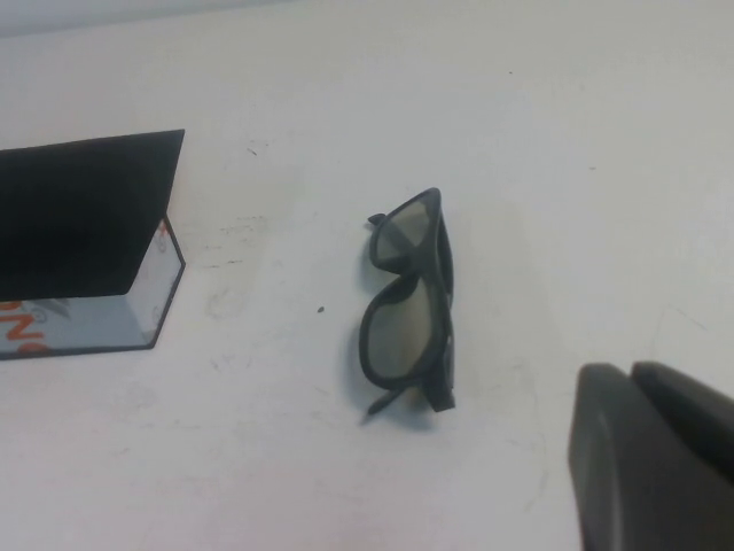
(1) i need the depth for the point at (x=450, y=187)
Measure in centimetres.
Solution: 42.6 cm, roughly.
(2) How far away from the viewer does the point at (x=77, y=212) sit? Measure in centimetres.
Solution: 37.7 cm or so.
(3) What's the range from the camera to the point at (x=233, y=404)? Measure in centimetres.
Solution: 31.5 cm or so.
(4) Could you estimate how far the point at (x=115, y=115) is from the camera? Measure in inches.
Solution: Roughly 23.0 in.
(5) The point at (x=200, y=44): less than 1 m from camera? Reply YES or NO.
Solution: YES
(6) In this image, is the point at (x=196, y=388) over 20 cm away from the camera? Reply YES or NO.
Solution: YES
